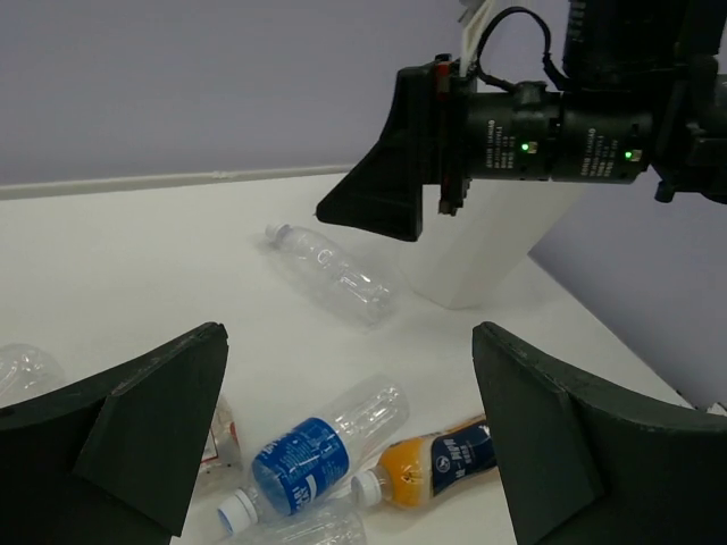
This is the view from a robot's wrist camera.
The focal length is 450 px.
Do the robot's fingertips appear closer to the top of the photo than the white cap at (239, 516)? Yes.
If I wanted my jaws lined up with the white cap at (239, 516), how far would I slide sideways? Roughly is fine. Close to 0.10 m left.
